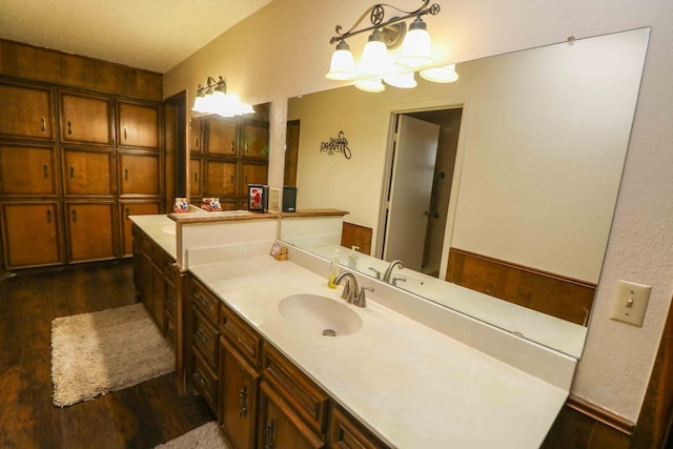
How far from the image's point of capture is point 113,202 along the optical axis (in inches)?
153

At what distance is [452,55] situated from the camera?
1174 millimetres

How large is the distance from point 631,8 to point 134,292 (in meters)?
3.97

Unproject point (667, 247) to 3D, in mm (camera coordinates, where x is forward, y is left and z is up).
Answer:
(771, -810, -57)

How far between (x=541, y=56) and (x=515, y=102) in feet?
0.47

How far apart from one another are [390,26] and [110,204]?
398 centimetres

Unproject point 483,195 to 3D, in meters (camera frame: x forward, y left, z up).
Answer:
(1.17, -0.54, 0.11)

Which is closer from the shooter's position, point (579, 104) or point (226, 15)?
point (579, 104)

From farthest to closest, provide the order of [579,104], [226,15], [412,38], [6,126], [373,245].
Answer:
[6,126]
[226,15]
[373,245]
[412,38]
[579,104]

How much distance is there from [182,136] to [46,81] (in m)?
1.42

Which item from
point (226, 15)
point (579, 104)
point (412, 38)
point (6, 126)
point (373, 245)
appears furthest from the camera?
point (6, 126)

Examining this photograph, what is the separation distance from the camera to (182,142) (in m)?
3.55

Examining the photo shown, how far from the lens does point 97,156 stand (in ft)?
12.2

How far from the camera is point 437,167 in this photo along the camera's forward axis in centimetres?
131

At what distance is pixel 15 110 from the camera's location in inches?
127

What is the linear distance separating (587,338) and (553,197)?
42cm

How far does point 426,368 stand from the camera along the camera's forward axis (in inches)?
38.7

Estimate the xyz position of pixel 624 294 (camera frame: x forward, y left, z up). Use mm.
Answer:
(839, -767, -188)

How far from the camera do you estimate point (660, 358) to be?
2.52ft

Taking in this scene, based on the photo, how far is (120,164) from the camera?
386cm

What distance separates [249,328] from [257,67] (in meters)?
1.79

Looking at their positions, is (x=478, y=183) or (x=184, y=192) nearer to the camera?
(x=478, y=183)
